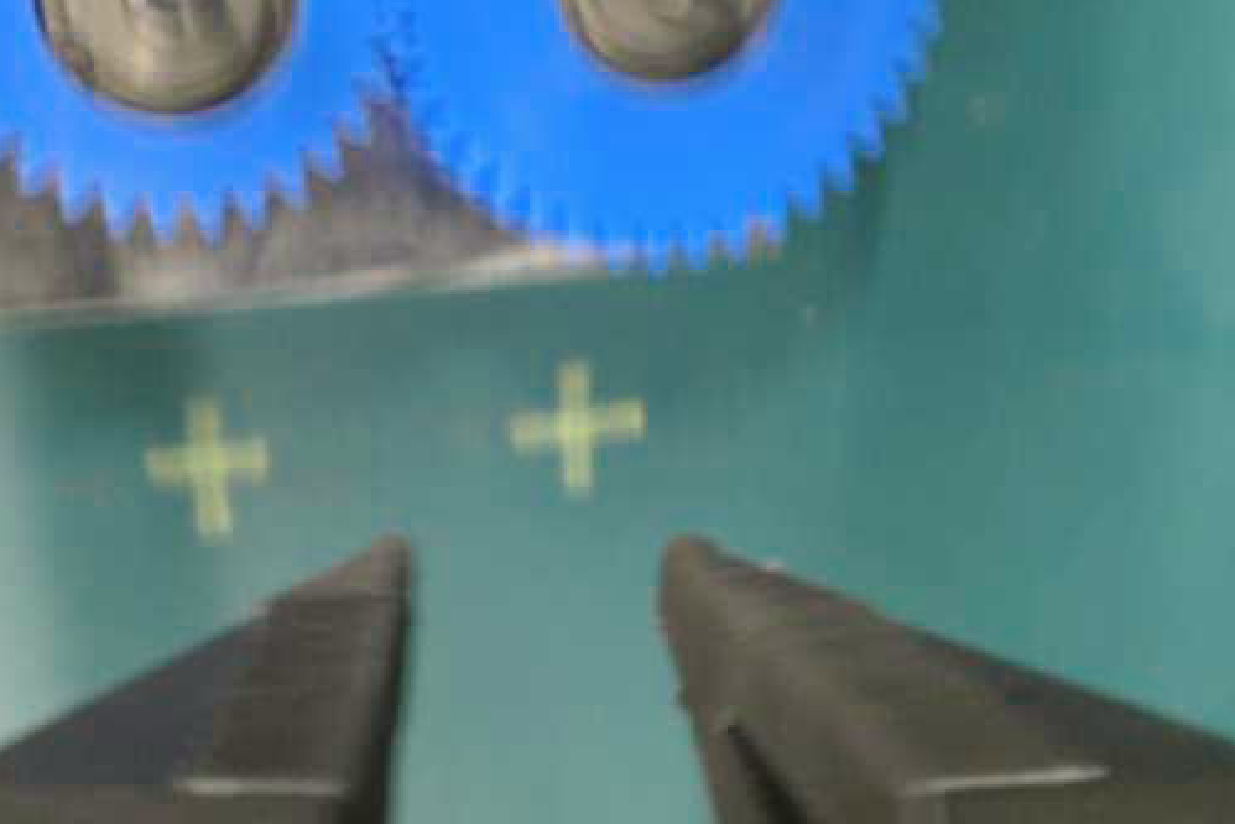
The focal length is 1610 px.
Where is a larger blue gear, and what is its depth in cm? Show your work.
Pixel: (602, 159)
Opposite edges: (407, 90), (904, 90)
Apparent size = 904 - 407 = 497 px
Physical size: about 7.4 cm
Distance from the camera = focal length * physical size / apparent size = 1610 * 7.4 / 497 = 24.0 cm
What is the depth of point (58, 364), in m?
0.287
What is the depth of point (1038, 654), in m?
0.355
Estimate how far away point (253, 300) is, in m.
0.292
